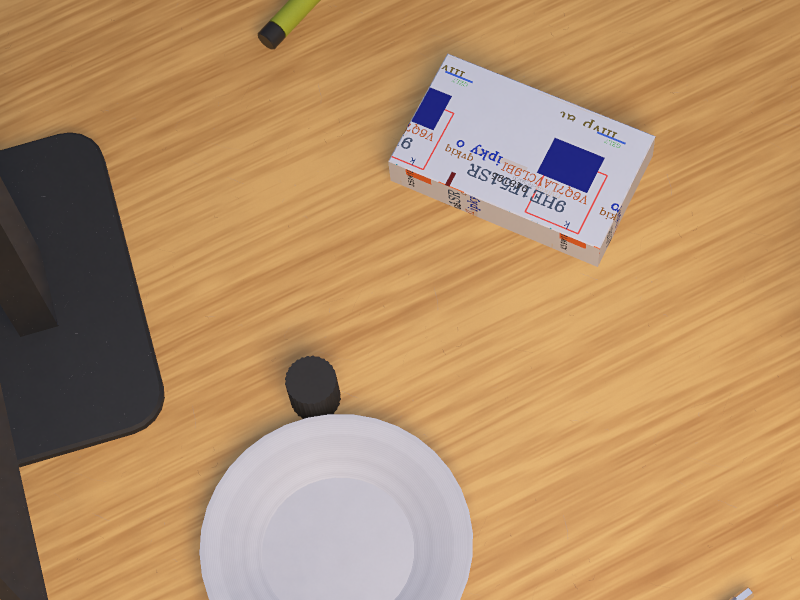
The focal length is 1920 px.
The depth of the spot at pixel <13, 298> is 117 centimetres.
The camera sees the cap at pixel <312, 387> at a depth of 117 centimetres.
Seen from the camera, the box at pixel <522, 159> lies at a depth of 123 centimetres.
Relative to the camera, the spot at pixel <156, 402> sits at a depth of 120 centimetres.
